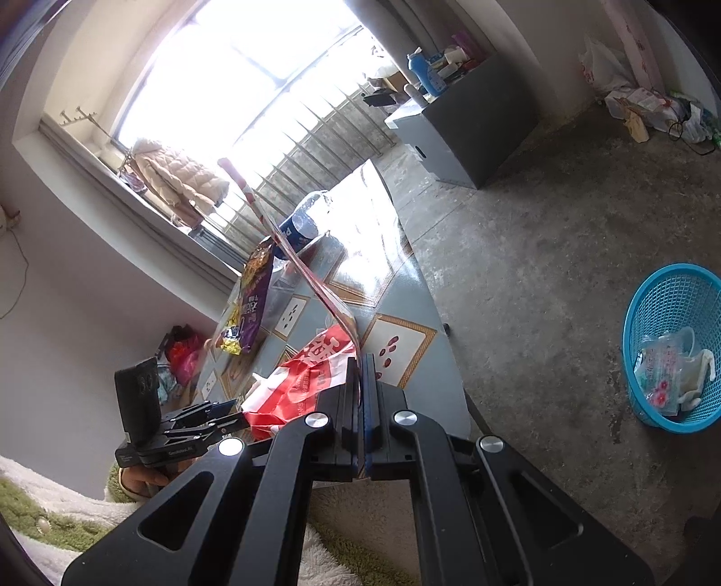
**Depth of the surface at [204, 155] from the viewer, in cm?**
206.9 cm

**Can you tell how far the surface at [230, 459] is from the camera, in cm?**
5.6 cm

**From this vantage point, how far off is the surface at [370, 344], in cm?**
21.9 cm

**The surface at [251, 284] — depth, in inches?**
17.9 in

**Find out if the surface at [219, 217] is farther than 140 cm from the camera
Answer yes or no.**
yes

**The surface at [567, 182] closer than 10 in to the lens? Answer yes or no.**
no

